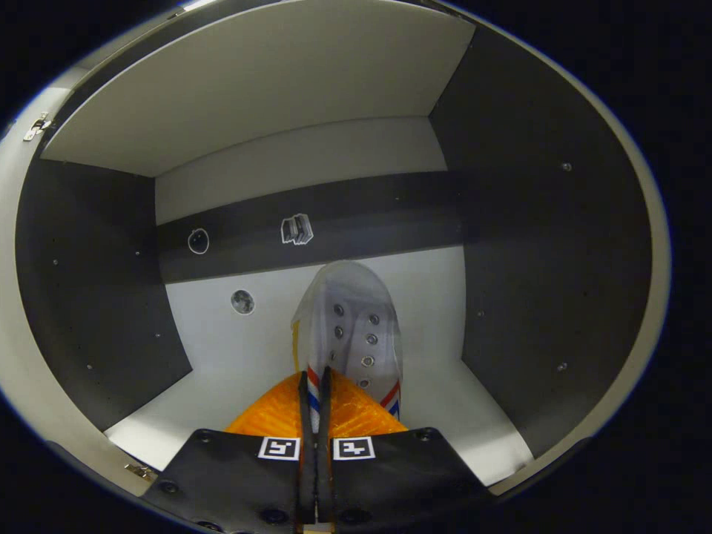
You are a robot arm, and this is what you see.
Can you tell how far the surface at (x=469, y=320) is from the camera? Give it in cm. Depth: 31.0cm.
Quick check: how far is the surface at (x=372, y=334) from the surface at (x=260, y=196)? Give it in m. I get 0.263m.
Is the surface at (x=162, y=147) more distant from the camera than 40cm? No
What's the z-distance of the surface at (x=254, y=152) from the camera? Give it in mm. Roughly 294mm.
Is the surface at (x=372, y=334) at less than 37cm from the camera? Yes
